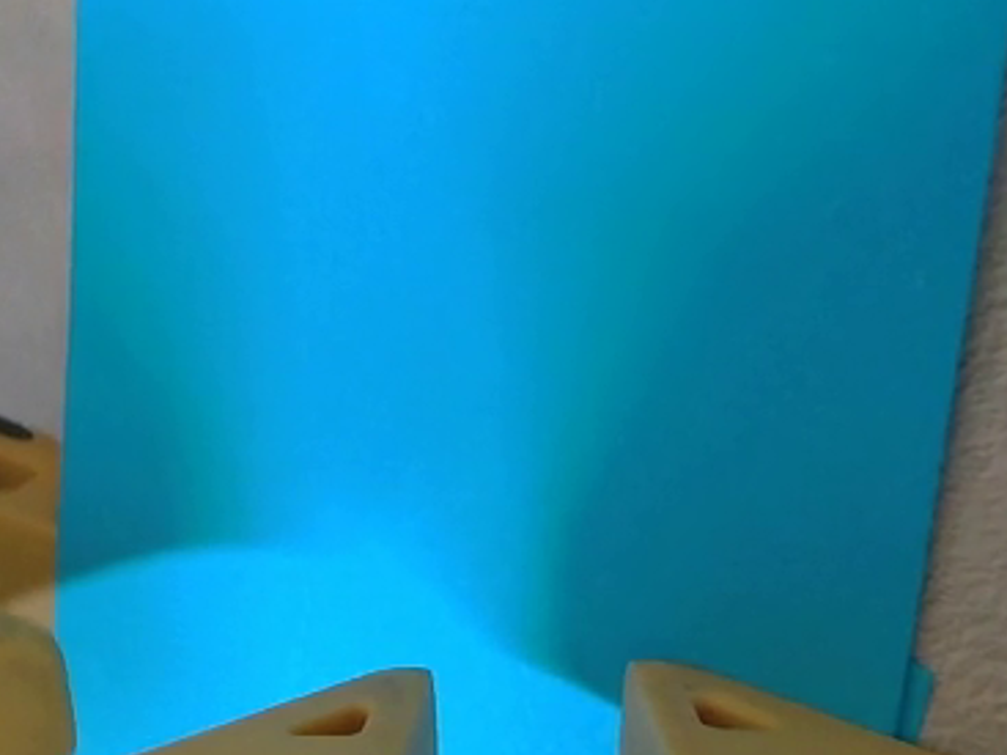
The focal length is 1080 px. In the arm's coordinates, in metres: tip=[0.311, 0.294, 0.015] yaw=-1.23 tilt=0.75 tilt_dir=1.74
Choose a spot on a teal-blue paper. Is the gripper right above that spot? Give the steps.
Teal-blue paper: at (547, 26)
Going straight down, the gripper lands at: (572, 688)
Offset right in the picture ≈ -0.002 m
Offset up in the picture ≈ 0.057 m
Picture right, in the arm's axes = (cos(yaw), sin(yaw)) = (cos(-1.23), sin(-1.23)) = (0.334, -0.942)
Picture up, in the arm's axes = (-sin(yaw), cos(yaw)) = (0.942, 0.334)
Move = offset right · picture right + offset up · picture up = -0.002 · (0.334, -0.942) + 0.057 · (0.942, 0.334) = (0.053, 0.021) m
New position = tip + move = (0.311, 0.294) + (0.053, 0.021) = (0.364, 0.315) m
Length of the move = √(0.053² + 0.021²) = 0.057 m
Lined up (within 0.02 m)? 0.057 ≥ 0.02, so no
